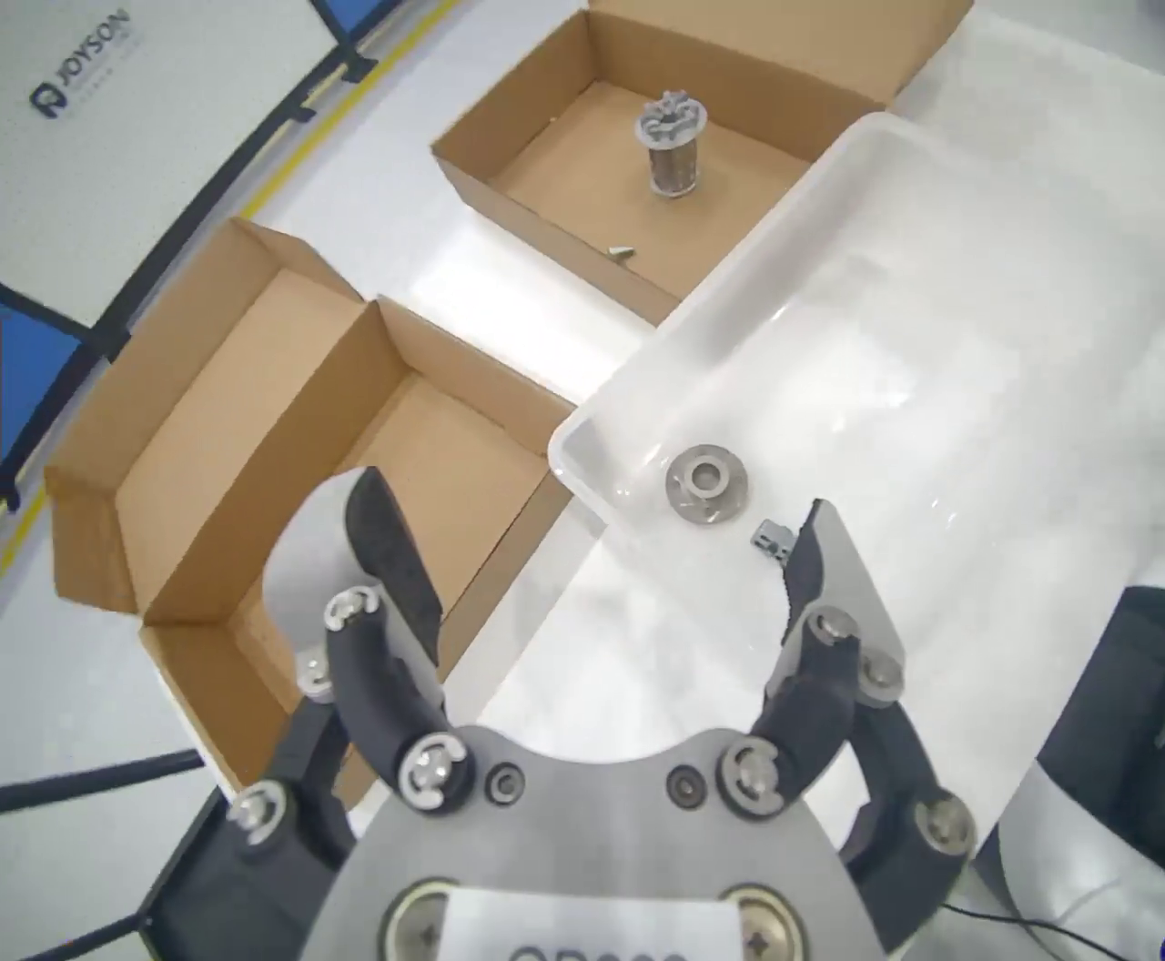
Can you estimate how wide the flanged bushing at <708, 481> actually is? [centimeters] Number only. 5.5
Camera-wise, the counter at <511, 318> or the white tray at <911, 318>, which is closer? white tray
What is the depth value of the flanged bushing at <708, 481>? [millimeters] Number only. 300
